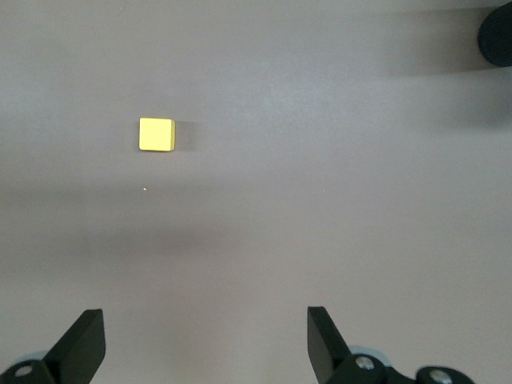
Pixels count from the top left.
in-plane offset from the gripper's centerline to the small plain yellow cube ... 3.9 in left, 4.1 in up
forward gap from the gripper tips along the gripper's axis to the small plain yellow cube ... 15.5 in
